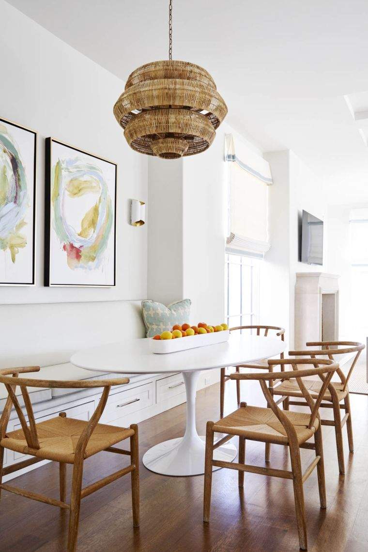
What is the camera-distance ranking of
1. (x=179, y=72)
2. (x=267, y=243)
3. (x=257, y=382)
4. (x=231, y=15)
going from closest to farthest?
(x=179, y=72) < (x=231, y=15) < (x=257, y=382) < (x=267, y=243)

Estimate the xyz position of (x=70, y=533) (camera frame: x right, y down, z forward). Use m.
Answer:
(-0.41, 0.92, 1.63)

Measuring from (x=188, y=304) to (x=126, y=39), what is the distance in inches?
87.9

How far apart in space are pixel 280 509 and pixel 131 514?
0.70 m

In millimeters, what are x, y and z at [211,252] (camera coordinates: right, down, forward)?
(293, -249, 4895)

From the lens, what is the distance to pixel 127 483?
2.43 meters

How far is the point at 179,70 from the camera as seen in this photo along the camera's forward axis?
218cm

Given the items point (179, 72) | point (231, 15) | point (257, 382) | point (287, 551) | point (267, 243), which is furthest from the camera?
point (267, 243)

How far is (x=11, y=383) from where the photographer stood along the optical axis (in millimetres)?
1731

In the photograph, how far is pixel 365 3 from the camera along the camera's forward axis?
3.02 metres

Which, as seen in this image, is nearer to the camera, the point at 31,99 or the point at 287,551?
the point at 287,551

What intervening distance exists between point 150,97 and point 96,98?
6.29ft

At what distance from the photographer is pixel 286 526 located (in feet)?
6.53

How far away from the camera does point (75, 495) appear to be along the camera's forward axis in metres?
1.65

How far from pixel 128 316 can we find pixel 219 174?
2086 mm

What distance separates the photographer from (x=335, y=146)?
6.25 m

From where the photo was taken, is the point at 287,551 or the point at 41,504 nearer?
the point at 287,551

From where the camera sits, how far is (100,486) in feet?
5.75

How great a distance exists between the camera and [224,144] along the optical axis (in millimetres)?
5277

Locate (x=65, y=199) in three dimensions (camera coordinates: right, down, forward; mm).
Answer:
(-889, -572, 3422)

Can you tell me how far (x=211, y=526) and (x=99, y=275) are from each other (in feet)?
7.37

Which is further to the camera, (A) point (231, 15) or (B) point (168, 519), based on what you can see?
(A) point (231, 15)

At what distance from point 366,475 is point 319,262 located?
18.7ft
